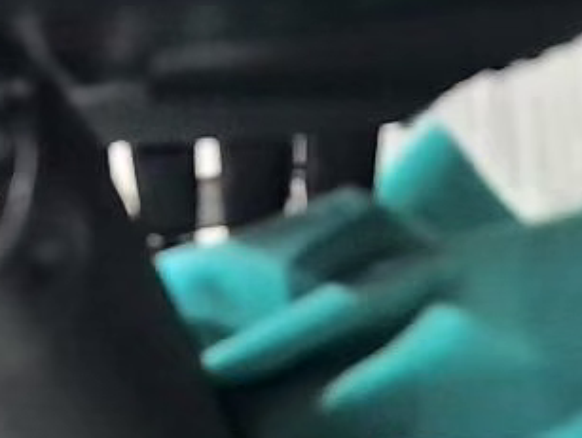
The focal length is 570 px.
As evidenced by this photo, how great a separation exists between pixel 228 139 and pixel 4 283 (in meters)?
0.045

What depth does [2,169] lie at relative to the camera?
61 millimetres

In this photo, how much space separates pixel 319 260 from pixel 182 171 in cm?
3.8

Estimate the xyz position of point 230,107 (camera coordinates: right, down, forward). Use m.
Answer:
(-0.008, -0.015, 0.077)

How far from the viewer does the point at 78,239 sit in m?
0.061

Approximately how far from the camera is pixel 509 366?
87 millimetres

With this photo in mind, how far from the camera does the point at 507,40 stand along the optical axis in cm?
7.2

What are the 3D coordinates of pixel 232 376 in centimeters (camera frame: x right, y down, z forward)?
(-0.9, 2.4, 8.5)

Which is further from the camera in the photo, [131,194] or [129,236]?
[131,194]

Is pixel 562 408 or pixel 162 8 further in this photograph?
pixel 562 408

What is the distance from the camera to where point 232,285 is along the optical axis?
4.14 inches

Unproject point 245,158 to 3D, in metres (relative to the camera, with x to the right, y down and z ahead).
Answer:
(-0.009, -0.012, 0.115)

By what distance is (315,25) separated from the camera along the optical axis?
6.3 centimetres

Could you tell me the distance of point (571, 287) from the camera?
0.090 meters

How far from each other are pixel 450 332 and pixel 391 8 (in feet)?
0.160

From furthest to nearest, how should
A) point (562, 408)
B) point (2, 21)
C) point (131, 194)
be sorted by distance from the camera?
point (131, 194), point (562, 408), point (2, 21)

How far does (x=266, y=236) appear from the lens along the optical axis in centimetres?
10.8

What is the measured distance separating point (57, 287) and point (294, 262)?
5.2cm

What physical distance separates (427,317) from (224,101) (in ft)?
0.150

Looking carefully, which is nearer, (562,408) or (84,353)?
(84,353)

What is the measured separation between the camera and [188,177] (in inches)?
4.84

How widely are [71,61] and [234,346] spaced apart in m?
0.047

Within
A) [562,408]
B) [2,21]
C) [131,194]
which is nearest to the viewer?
[2,21]
